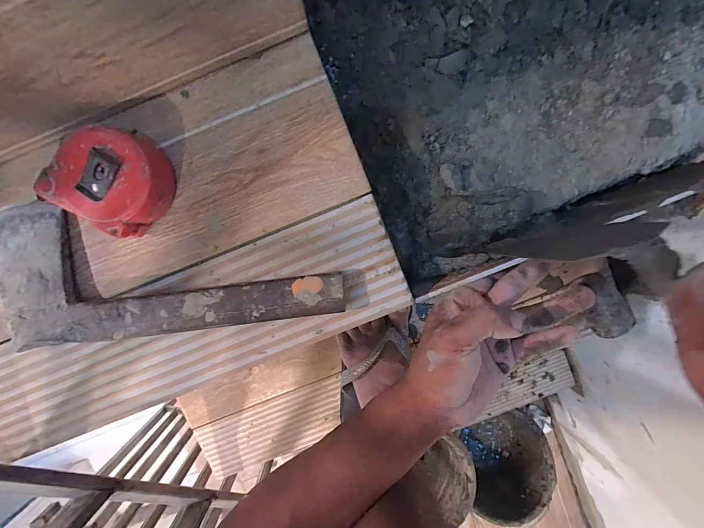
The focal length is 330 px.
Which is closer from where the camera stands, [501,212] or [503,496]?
[501,212]

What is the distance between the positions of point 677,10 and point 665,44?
1.10 inches

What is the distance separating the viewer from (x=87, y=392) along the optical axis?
29.6 centimetres

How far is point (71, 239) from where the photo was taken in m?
0.276

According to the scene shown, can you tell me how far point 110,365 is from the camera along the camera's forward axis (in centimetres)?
29.1

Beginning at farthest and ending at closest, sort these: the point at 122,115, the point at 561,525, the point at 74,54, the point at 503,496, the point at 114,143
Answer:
1. the point at 561,525
2. the point at 503,496
3. the point at 122,115
4. the point at 114,143
5. the point at 74,54

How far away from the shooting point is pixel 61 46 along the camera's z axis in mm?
186

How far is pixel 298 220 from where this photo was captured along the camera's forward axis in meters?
0.279

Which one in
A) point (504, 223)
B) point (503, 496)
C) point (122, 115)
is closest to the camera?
point (122, 115)

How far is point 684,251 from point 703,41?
224 millimetres

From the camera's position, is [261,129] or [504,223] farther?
[504,223]

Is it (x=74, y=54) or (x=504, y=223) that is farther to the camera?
(x=504, y=223)

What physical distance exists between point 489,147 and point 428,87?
8.1cm

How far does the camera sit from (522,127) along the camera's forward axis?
12.53 inches

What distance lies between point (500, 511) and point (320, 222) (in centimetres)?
114.7

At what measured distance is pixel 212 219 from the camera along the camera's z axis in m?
0.278

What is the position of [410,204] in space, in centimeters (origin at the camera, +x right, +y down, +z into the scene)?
(5.7, -5.8, 32.2)

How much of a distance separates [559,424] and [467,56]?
3.652 feet

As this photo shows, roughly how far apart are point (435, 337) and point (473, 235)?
120mm

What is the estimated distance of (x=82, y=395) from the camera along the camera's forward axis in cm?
29.6

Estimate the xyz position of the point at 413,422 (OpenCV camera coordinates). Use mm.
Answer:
(48, 125, 261)

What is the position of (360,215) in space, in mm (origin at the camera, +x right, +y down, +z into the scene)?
(7, -40, 277)

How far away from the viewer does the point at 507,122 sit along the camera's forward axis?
31.6cm
